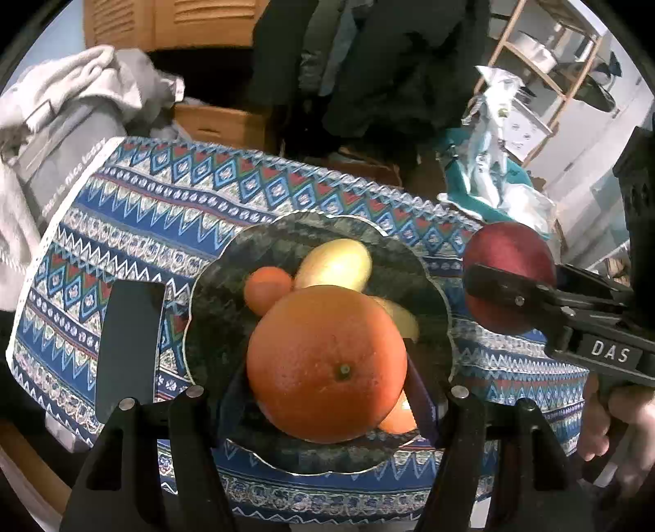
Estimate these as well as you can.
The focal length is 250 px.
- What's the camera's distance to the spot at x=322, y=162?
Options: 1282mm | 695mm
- 695mm
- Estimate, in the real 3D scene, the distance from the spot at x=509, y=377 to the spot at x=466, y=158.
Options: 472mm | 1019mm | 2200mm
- 472mm
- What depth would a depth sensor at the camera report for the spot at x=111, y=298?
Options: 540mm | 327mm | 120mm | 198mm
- 198mm
